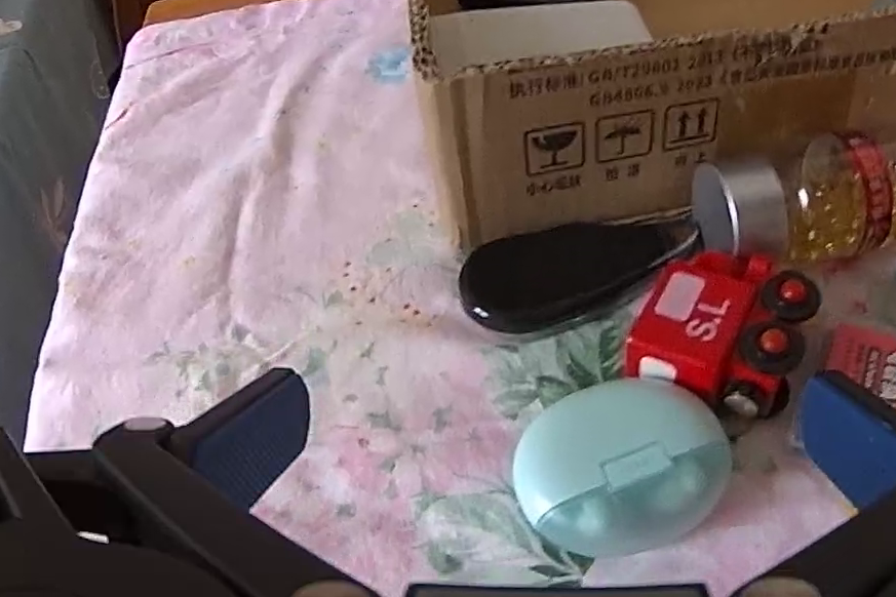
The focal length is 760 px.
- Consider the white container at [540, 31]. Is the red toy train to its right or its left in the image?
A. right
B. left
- A
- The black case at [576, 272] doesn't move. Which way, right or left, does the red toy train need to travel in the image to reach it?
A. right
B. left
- B
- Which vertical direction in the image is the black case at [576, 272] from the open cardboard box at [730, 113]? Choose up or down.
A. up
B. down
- B
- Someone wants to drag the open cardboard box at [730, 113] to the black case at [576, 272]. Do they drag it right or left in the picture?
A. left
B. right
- A
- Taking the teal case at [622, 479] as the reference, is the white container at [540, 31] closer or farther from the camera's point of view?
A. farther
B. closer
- A
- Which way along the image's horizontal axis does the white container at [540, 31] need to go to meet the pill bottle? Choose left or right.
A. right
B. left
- A
